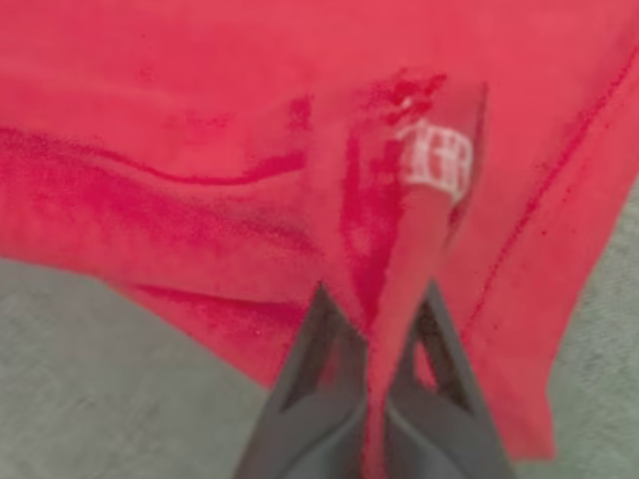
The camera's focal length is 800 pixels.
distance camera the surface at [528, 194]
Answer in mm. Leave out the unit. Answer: 158
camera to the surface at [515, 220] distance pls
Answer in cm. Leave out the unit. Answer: 15.5
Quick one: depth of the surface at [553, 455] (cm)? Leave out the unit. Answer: 14.1
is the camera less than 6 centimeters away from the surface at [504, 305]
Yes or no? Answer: No.
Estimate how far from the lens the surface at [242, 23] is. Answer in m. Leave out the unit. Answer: 0.170
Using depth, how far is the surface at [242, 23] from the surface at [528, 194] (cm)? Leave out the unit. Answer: 7.0
